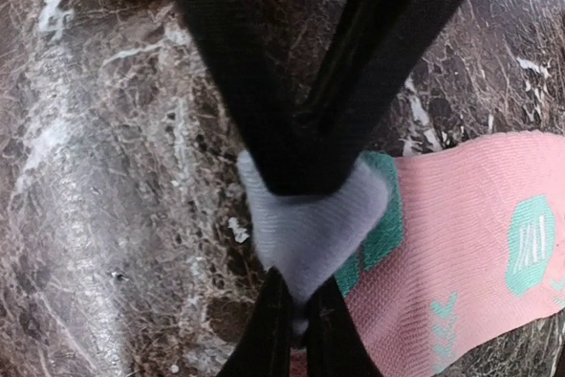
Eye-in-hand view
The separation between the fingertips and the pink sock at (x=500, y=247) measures 3.9 inches.
